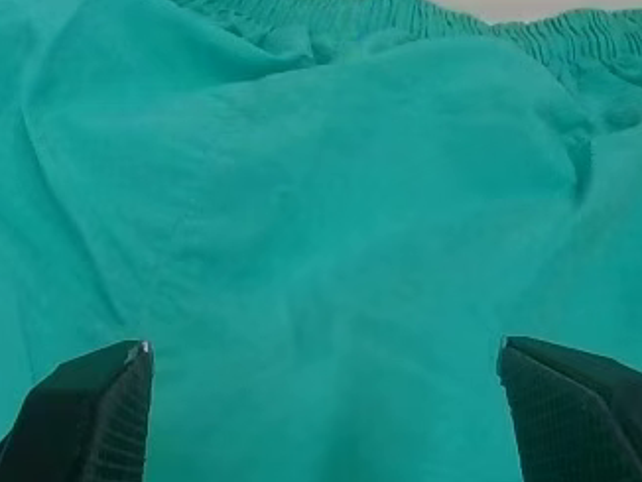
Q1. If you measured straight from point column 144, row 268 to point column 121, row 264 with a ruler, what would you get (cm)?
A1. 0.6 cm

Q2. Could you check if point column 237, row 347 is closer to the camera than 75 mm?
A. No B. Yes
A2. A

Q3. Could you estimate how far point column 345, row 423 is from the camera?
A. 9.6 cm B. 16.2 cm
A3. B

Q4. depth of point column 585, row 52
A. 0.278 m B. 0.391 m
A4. A

